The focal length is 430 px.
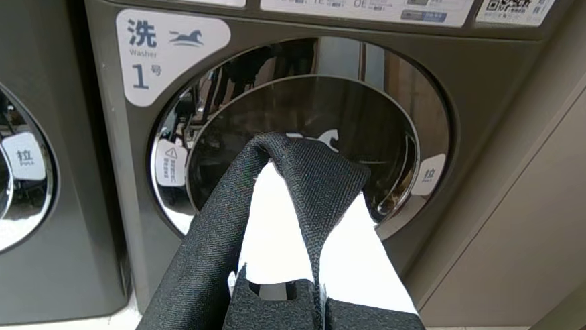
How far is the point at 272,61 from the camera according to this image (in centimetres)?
62.3

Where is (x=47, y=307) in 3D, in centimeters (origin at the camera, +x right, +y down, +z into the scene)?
(-59.7, 34.5, 101.0)

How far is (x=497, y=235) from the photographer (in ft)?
3.19

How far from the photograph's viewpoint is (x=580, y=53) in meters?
0.70

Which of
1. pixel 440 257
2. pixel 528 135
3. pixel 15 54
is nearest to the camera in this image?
pixel 15 54

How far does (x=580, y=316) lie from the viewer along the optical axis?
23.23 inches

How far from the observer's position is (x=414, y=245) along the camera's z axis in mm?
1008

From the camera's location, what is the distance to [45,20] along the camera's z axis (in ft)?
1.88

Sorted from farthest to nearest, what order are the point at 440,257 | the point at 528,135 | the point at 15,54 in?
1. the point at 440,257
2. the point at 528,135
3. the point at 15,54

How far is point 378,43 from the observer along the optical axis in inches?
24.36

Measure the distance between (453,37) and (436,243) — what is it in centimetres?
55.7

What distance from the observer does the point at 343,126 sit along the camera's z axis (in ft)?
2.42

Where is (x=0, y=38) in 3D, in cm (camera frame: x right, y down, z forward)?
(-39.2, -16.9, 56.6)

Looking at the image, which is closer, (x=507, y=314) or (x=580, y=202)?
(x=580, y=202)

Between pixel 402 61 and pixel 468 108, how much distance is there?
16.6 centimetres

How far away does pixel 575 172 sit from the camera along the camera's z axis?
0.86 metres

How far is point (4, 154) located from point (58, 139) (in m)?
0.09

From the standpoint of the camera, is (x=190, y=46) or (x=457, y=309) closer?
(x=190, y=46)

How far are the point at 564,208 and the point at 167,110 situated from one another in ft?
2.69

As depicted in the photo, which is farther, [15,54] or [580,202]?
[580,202]

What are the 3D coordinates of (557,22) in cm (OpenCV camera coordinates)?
(37.6, -20.3, 65.3)

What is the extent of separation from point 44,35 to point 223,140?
0.29m

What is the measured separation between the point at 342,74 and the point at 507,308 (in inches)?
36.96
